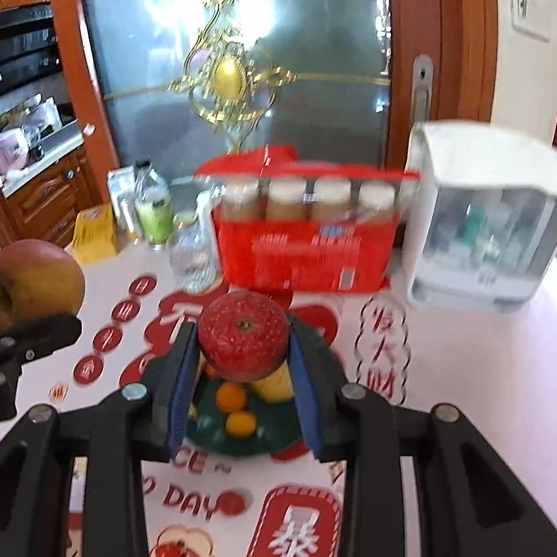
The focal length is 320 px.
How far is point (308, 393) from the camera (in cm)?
8.3
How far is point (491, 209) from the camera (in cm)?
34.1
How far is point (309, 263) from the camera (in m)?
0.480
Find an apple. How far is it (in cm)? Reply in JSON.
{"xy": [32, 280], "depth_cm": 13.2}
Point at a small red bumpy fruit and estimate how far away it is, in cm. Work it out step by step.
Pixel: (242, 331)
Opposite edges: (212, 303), (277, 368)
Apparent span = √((277 − 212)² + (368 − 303)²) = 92 px
Actual span ≈ 3.3 cm
Distance from the camera = focal length × actual span / apparent span = 320 × 3.3 / 92 = 11.5 cm
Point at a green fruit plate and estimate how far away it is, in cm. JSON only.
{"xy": [277, 431], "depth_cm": 33.9}
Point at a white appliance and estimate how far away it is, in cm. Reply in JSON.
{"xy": [492, 204], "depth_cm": 33.7}
